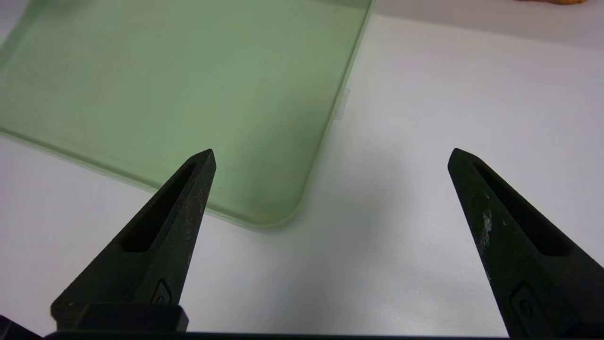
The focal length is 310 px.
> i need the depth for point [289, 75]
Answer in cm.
Close to 28.5 centimeters.
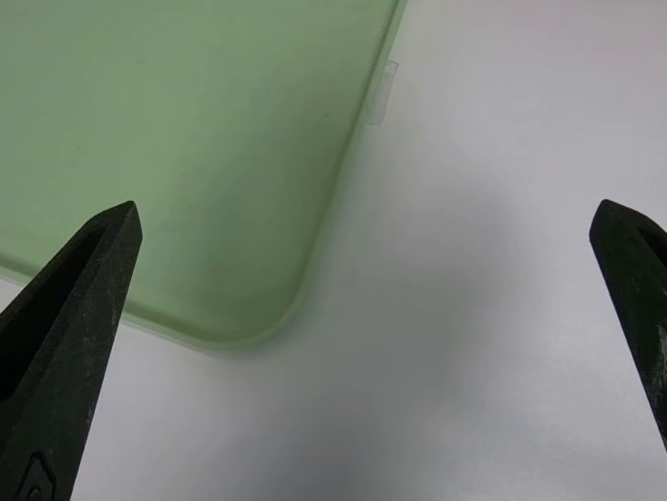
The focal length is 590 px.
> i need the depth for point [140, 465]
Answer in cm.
Close to 23.2 centimeters.
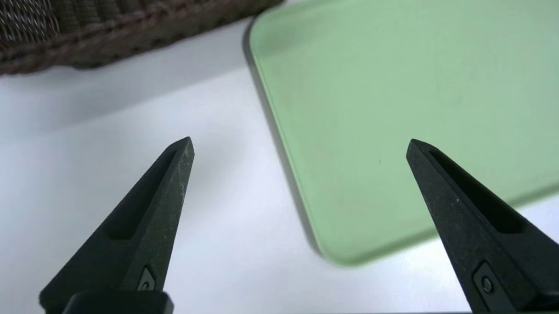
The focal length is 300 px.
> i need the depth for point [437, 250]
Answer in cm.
Close to 29.4 centimeters.
